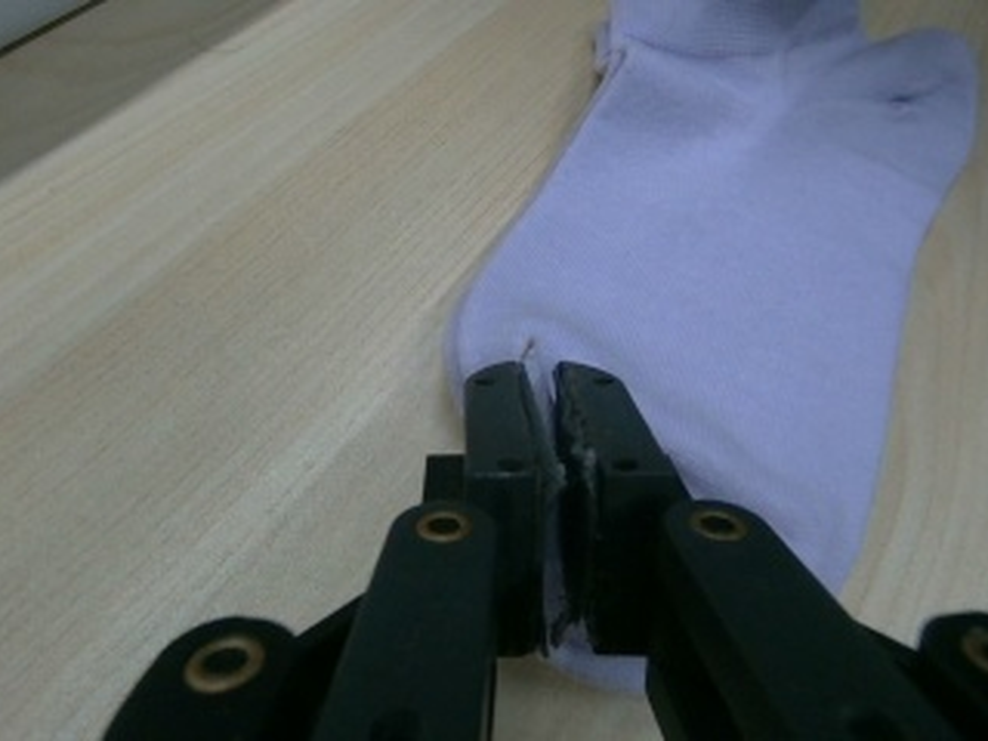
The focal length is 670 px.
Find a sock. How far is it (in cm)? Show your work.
Location: (699, 263)
Edge pixels: (569, 147), (904, 318)
Span in the image = sqrt((904 - 569)^2 + (318 - 147)^2) = 376 px
Actual span ≈ 8.3 cm
Depth = focal length * actual span / span in the image = 670 * 8.3 / 376 = 14.8 cm
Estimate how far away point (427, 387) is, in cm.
12.6
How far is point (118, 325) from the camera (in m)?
0.124
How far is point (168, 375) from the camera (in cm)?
12.0
